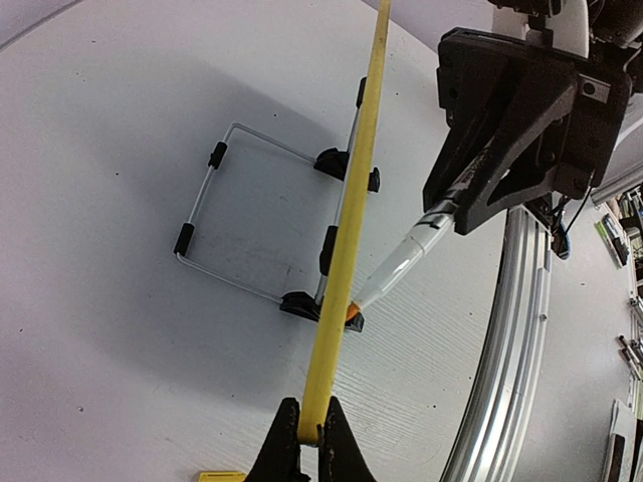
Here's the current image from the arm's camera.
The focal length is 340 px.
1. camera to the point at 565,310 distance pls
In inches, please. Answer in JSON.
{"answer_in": 17.8}
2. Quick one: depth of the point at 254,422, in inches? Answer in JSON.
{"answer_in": 9.7}
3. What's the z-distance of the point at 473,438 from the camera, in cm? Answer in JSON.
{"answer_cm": 30.4}
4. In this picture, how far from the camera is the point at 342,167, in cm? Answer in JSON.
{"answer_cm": 35.8}
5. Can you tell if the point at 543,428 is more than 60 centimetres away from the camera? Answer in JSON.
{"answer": false}
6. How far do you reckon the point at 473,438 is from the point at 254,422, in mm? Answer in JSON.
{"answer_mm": 244}
